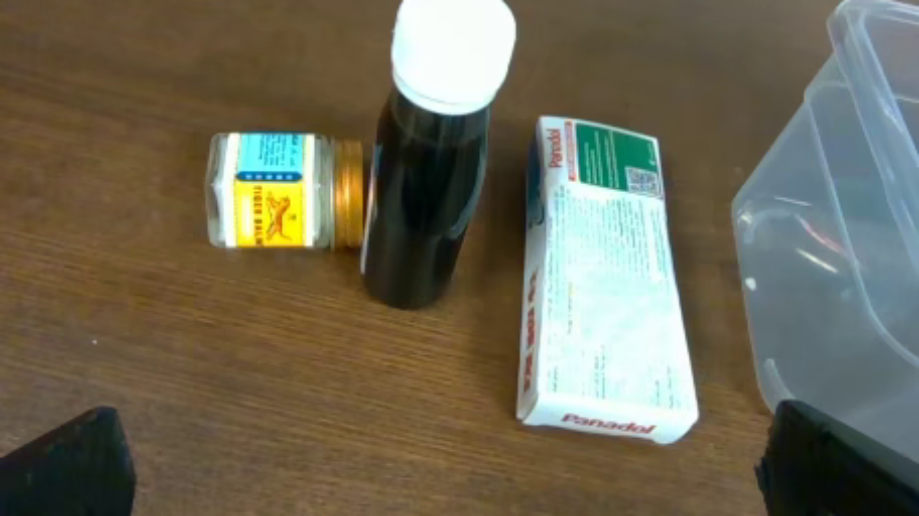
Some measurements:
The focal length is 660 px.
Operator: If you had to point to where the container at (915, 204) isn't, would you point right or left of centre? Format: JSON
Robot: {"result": "left"}
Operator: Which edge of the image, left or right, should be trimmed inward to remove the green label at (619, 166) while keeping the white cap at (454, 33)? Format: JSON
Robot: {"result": "right"}
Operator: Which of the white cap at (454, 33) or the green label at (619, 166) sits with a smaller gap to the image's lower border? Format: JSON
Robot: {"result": "the green label"}
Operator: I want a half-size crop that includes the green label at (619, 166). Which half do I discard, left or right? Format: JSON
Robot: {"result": "left"}
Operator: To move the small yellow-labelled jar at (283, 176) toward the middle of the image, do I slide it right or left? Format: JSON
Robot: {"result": "right"}
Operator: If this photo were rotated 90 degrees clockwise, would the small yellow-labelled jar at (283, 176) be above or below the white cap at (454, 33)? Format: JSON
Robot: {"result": "above"}
